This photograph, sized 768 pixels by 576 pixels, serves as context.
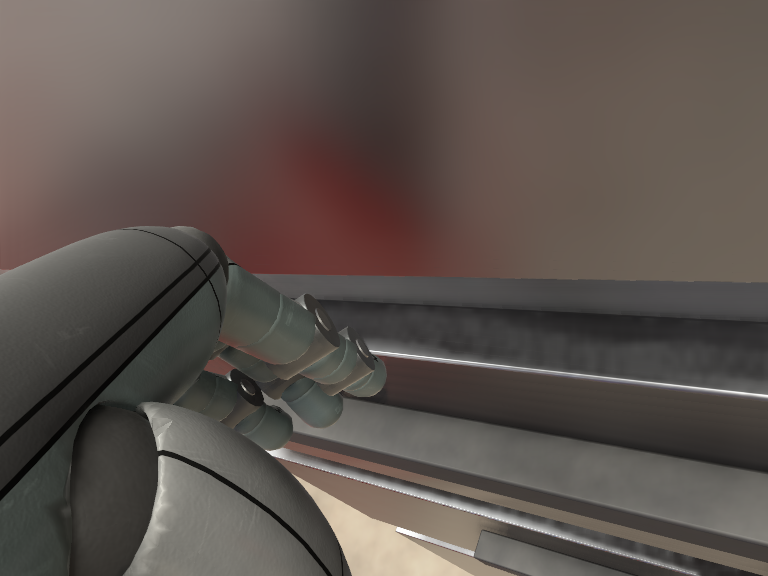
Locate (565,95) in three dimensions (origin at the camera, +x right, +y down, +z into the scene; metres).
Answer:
(0.037, -0.039, 0.136)

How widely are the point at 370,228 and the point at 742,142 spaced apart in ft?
0.37

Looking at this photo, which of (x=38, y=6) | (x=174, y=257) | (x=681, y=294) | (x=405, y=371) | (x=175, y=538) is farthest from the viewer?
(x=405, y=371)

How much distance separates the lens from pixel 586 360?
0.857ft

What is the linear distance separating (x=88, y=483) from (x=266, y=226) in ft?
0.56

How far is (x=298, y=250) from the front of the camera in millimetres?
252

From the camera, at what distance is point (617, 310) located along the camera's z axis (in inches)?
10.39

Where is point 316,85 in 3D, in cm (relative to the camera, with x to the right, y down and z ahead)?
(-1.6, -4.9, 16.2)

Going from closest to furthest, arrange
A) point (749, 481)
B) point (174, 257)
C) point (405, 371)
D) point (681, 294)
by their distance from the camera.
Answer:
1. point (174, 257)
2. point (681, 294)
3. point (749, 481)
4. point (405, 371)

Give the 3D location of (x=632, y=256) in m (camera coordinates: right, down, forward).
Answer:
(0.065, -0.008, 0.176)

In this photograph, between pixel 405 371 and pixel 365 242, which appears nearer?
pixel 365 242

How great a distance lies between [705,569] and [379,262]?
431 millimetres

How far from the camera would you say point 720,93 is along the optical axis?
12.1 cm

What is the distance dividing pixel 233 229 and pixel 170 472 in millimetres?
182

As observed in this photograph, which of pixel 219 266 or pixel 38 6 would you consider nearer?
pixel 219 266

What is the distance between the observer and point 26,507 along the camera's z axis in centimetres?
6.9

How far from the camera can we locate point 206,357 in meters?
0.12

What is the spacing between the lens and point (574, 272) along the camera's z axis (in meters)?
0.19

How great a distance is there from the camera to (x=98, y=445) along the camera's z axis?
81mm

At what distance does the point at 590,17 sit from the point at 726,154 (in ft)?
0.14

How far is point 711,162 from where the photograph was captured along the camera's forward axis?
0.14 meters

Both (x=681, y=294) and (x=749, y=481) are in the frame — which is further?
(x=749, y=481)
